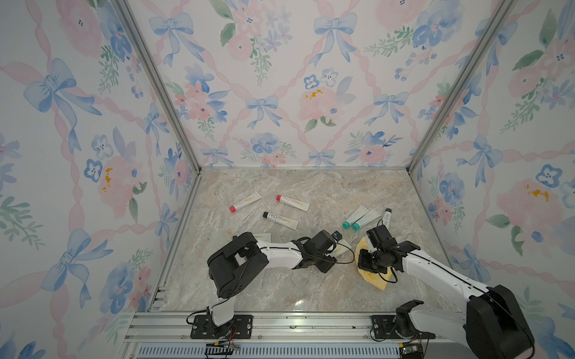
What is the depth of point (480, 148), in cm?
81.4
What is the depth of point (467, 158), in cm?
87.9
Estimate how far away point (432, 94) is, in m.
0.94
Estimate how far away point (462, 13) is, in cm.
73.3
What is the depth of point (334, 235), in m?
0.81
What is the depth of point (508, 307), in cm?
42.2
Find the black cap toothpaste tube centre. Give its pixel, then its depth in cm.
(290, 223), 102.0 cm
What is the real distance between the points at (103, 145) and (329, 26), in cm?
80.5
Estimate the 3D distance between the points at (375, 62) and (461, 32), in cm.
28.5
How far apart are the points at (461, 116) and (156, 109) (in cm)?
124.3
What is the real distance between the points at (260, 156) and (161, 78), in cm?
54.0
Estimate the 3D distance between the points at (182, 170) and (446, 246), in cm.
129.8
